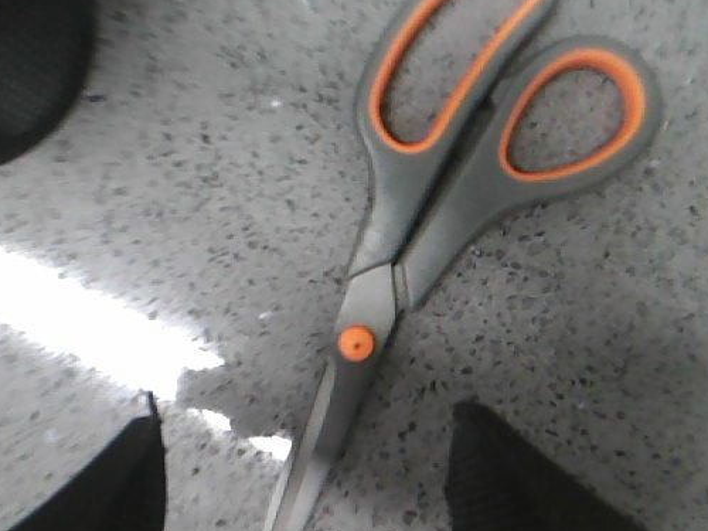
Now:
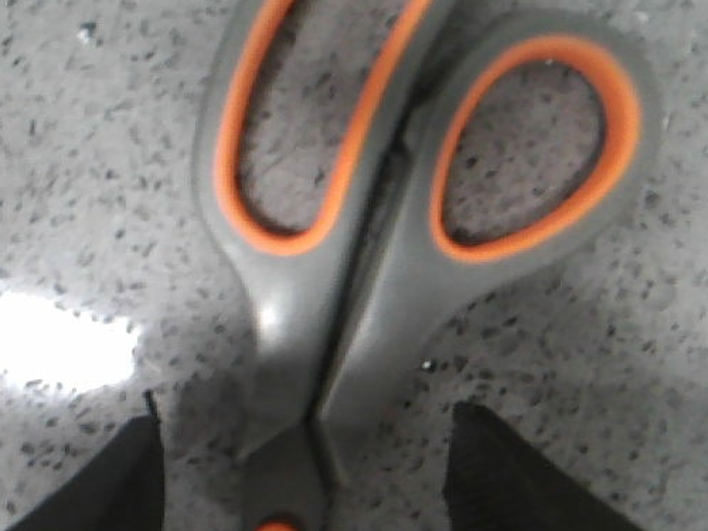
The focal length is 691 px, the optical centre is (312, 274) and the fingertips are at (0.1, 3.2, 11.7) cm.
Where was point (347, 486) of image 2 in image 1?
[408, 319]
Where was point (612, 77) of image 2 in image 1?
[631, 83]
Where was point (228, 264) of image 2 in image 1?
[364, 152]
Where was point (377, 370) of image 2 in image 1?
[446, 238]
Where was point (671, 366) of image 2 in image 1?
[644, 286]
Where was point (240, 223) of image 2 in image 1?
[379, 127]
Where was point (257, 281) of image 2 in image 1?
[381, 165]
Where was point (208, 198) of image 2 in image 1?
[361, 110]
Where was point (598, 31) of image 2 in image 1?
[627, 53]
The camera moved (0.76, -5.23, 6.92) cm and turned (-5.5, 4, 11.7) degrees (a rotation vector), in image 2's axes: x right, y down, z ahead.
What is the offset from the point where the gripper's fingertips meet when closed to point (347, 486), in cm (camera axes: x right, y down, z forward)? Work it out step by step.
Match in image 1: (408, 319)
Lens distortion: small
Without the rotation = (408, 319) rotated by (5.5, -4, -11.7) degrees = (360, 238)
Disparity in y = 238 − 486 = -248 px
Pixels from centre = 238 − 274 = -36 px
Depth = (focal length × move down − pixels from centre × move ahead) / disparity = (691 × (-5.23) − (-36) × 6.92) / (-248) = (-3613.93 − (-249.12)) / (-248) = -3364.81 / (-248) = 13.6 cm
Right of the camera = (x − centre x) × depth / focal length = (347 − 312) × 13.6 / 691 = 0.7 cm
Down from the camera = (y − centre y) × depth / focal length = (486 − 274) × 13.6 / 691 = 4.2 cm
From the fingertips = (right, down, depth) − fingertips = (0.7, 4.2, 13.6) − (0.1, 3.2, 11.7) = (0.6, 1.0, 1.9) cm
Between the fingers? maybe
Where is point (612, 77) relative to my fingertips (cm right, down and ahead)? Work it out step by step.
Match in image 1: (631, 83)
Lens distortion: small
Without the rotation = (631, 83) rotated by (5.5, -4, -11.7) degrees = (533, -41)
Disparity in y = -41 − 77 = -118 px
Pixels from centre = -41 − 274 = -315 px
Depth = (focal length × move down − pixels from centre × move ahead) / disparity = (691 × (-5.23) − (-315) × 6.92) / (-118) = (-3613.93 − (-2179.8)) / (-118) = -1434.13 / (-118) = 12.2 cm
Right of the camera = (x − centre x) × depth / focal length = (612 − 312) × 12.2 / 691 = 5.3 cm
Down from the camera = (y − centre y) × depth / focal length = (77 − 274) × 12.2 / 691 = -3.5 cm
From the fingertips = (right, down, depth) − fingertips = (5.3, -3.5, 12.2) − (0.1, 3.2, 11.7) = (5.2, -6.7, 0.5) cm
Between the fingers? no
